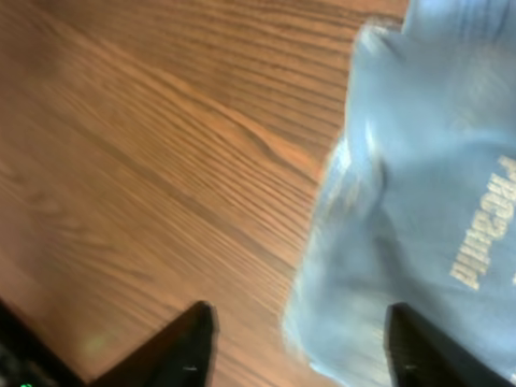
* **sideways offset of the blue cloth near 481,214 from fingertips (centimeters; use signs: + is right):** +9
